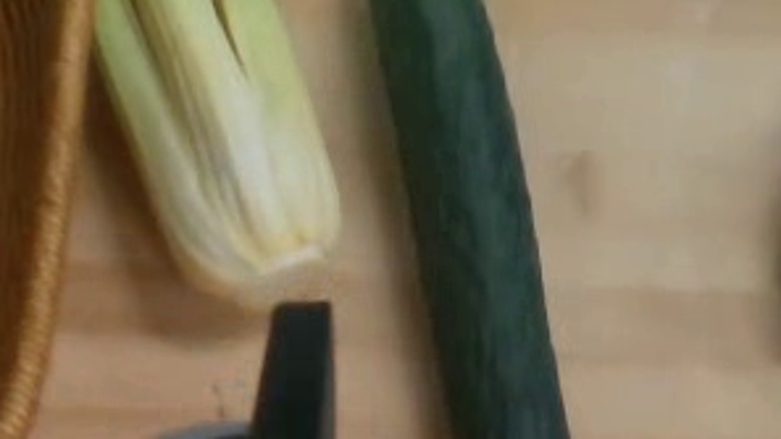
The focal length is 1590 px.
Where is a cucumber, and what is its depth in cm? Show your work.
Pixel: (456, 138)
Edges: (418, 252), (532, 232)
Size in the image = √((532 - 418)² + (252 - 232)²) = 116 px
Actual size ≈ 3.6 cm
Distance from the camera = focal length · actual size / size in the image = 1590 · 3.6 / 116 = 49.3 cm
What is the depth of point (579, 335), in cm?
50.4
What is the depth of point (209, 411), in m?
0.489
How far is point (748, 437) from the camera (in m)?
0.490
